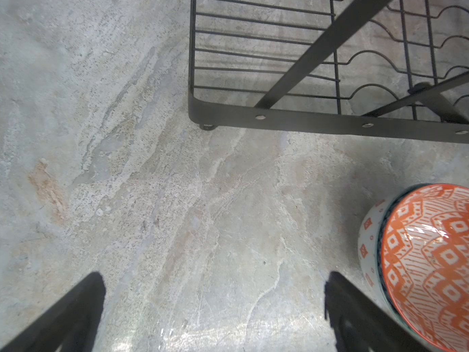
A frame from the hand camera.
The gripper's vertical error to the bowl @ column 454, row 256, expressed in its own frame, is 0.088 meters down.
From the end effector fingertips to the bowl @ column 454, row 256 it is 0.254 meters.
